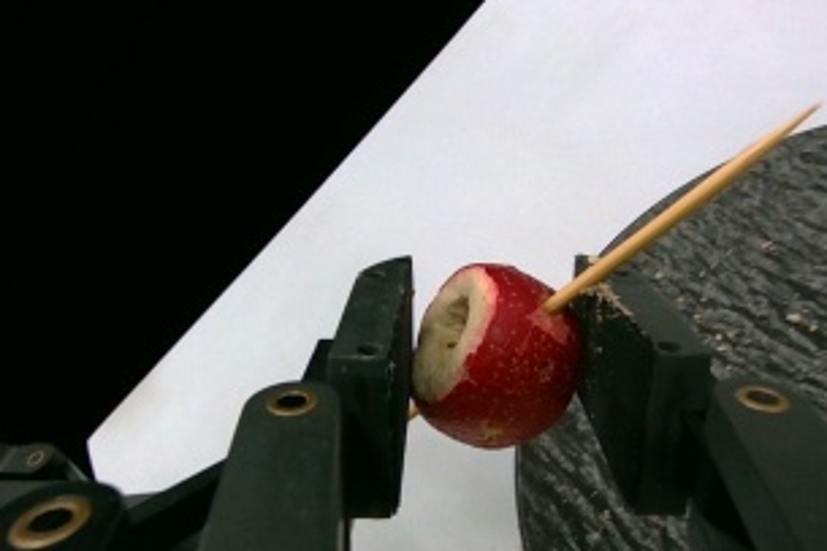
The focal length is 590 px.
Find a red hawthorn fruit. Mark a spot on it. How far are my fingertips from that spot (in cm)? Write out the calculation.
Where the fingertips would meet: at (500, 319), depth ≈ 11.2 cm
Red hawthorn fruit: at (497, 354), depth ≈ 8.9 cm
Ahead = object depth − fingertip depth = 8.9 − 11.2 = -2.3 cm
Right of the fingertips ≈ -0.2 cm
Down from the fingertips ≈ 0.4 cm
Total distance = √(ahead² + right² + down²) = √((-2.3)² + (-0.2)² + 0.4²) = 2.3 cm
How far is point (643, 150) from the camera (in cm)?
28.6
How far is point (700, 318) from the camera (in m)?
0.199
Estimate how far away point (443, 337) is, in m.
0.098
